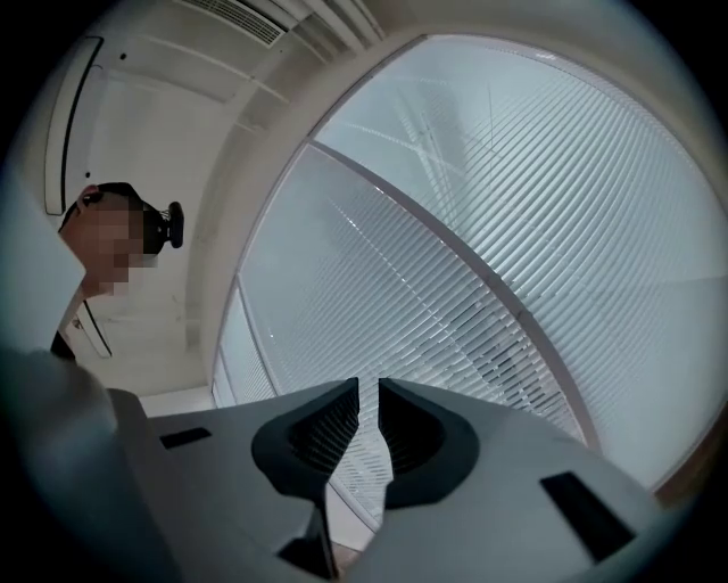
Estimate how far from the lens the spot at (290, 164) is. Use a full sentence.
The estimated depth of the spot at (290, 164) from the camera is 72.0 cm.

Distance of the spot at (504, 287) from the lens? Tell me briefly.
The spot at (504, 287) is at a depth of 28.5 cm.

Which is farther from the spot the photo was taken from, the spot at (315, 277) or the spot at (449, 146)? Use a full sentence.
Between the spot at (315, 277) and the spot at (449, 146), the object deeper in the scene is the spot at (315, 277).

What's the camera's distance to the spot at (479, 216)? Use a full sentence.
The camera is separated from the spot at (479, 216) by 31.2 cm.

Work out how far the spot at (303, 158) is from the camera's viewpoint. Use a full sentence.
The camera sees the spot at (303, 158) at a depth of 65.7 cm.

